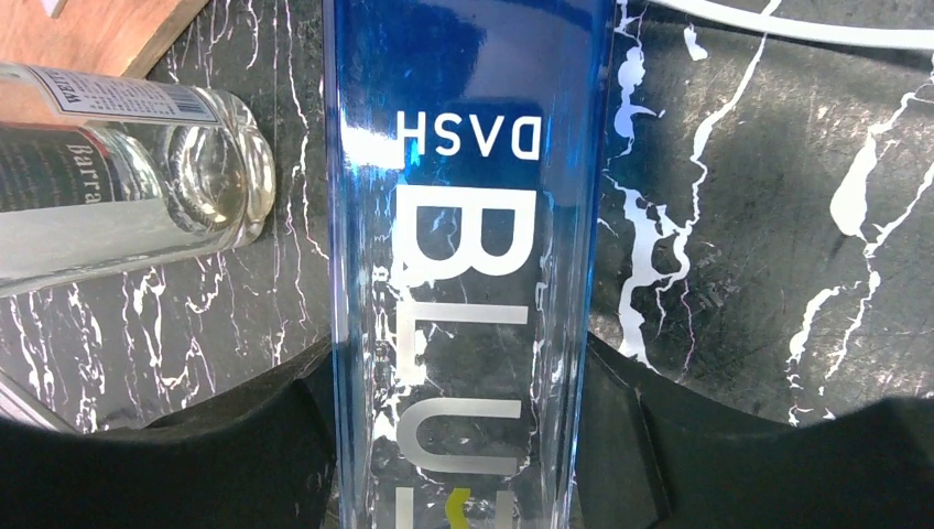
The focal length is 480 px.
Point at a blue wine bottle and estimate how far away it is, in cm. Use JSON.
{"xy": [465, 79], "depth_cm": 9.1}
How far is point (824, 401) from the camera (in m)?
0.151
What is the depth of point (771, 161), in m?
0.144
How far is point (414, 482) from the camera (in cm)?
10.6
